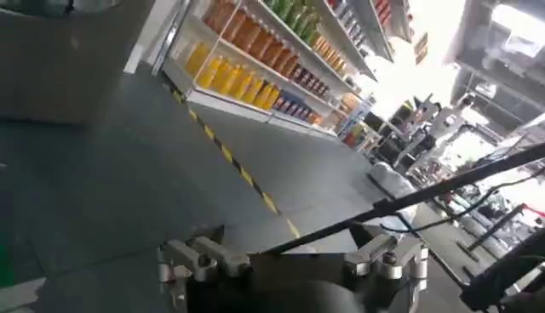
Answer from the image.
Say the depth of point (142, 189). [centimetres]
approximately 88 centimetres
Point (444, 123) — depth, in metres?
approximately 3.13 metres
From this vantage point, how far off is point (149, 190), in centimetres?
approximately 90 centimetres
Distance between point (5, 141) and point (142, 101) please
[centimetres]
approximately 74 centimetres
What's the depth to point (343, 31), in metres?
approximately 2.35 metres
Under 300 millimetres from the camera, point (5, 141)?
no
